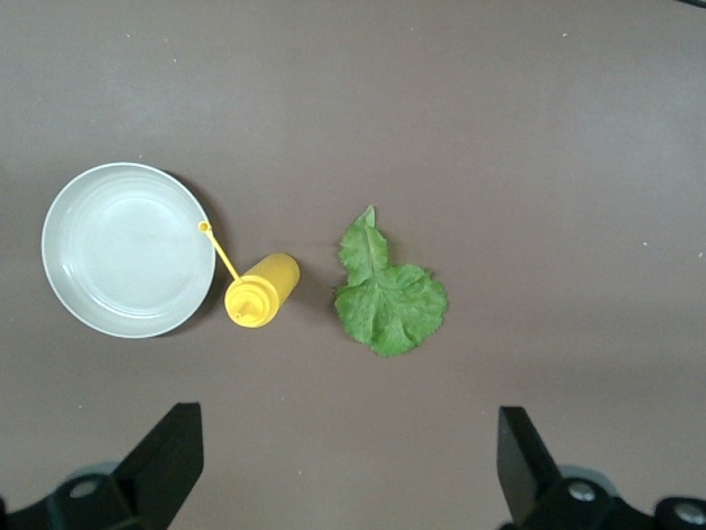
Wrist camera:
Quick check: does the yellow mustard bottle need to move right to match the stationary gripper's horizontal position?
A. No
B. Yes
B
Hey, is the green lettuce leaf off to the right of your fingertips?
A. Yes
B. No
A
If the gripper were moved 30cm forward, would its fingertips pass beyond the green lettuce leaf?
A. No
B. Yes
A
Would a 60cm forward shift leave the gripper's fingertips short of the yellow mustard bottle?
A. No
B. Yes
A
